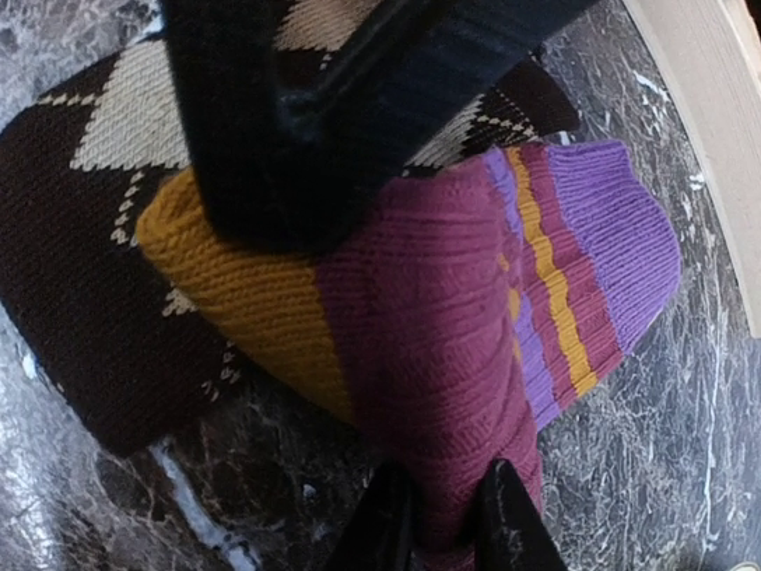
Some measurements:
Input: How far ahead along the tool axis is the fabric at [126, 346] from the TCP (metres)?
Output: The fabric at [126, 346] lies ahead of the gripper tips, along the gripper axis, by 0.012 m.
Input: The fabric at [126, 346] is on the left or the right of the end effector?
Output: Horizontally, the fabric at [126, 346] is offset from the gripper to the left.
